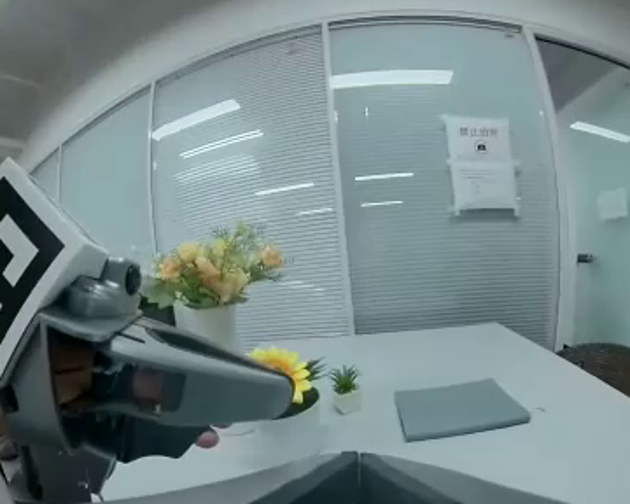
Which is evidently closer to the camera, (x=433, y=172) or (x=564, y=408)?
(x=564, y=408)

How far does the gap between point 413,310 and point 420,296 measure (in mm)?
74

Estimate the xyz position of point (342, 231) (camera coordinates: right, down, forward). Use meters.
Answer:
(0.120, -0.093, 1.213)

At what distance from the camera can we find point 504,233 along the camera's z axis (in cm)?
106.9

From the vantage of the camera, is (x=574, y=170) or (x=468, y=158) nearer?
(x=468, y=158)

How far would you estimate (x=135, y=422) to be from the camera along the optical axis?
0.359ft

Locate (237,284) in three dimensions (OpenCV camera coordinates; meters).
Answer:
(-0.124, 0.048, 0.422)

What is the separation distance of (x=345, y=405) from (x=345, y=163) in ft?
3.49

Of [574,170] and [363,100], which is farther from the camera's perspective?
[574,170]

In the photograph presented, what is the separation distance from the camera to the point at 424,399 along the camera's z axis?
0.40 m

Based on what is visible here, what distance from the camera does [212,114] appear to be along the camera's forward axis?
136.9 cm

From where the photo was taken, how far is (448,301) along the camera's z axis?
3.650 ft

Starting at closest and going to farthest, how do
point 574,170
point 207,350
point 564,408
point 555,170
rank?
point 207,350, point 564,408, point 555,170, point 574,170

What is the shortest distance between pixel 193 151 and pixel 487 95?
147.8cm

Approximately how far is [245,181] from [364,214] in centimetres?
58.8

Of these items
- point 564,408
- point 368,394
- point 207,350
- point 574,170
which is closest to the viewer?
point 207,350

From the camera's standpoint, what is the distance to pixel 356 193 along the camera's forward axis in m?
1.22

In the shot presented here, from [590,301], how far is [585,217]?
651 mm

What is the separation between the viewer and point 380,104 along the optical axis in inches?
47.64

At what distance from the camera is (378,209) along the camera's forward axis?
3.925 ft

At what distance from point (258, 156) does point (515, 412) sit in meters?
1.37

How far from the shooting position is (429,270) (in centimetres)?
113.9

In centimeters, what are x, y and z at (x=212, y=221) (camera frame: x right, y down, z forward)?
(-50.8, -16.2, 134.6)
